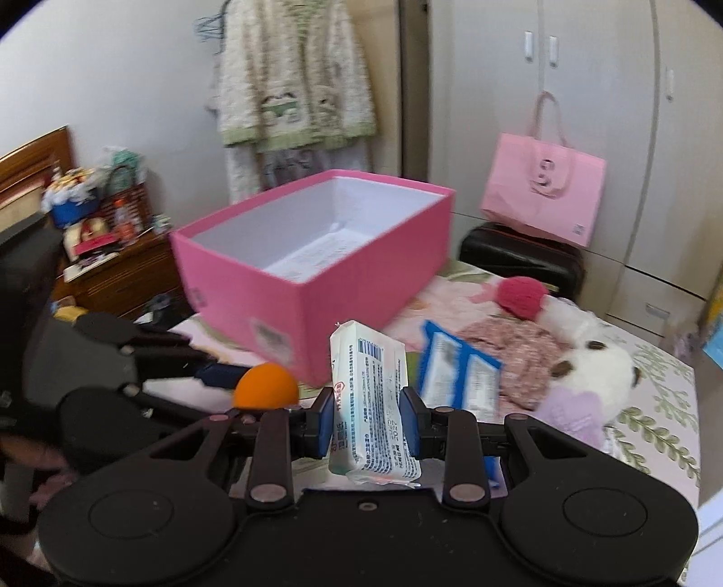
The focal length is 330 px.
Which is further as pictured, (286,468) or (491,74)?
(491,74)

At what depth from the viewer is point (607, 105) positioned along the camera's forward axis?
602 mm

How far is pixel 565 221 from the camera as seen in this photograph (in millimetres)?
742

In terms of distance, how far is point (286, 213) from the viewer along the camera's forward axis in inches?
17.71

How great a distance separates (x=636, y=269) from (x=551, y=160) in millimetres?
444

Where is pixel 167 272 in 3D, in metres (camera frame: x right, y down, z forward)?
(-0.749, -0.181, 1.102)

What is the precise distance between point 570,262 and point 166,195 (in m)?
1.603

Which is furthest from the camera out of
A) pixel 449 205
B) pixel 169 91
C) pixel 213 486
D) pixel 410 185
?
pixel 169 91

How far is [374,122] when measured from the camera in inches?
42.35

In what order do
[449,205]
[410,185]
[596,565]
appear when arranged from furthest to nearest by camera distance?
[410,185]
[449,205]
[596,565]

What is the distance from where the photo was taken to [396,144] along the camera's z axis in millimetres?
1177

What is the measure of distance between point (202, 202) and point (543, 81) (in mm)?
1507

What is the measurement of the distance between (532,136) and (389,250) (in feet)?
2.701

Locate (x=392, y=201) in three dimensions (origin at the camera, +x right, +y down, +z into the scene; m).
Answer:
(0.038, -0.172, 0.465)

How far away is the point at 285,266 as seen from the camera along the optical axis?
46.2 cm

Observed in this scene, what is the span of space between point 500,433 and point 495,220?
92.7 centimetres

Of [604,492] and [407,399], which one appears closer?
[604,492]

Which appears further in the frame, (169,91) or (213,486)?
(169,91)

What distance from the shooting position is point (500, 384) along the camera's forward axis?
0.263 meters

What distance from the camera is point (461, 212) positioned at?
1072mm

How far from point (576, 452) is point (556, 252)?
0.895 m

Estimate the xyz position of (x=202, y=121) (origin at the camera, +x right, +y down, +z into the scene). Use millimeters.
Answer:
(-761, -924, 1231)

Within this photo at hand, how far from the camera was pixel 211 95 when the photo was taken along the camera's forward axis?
1169mm
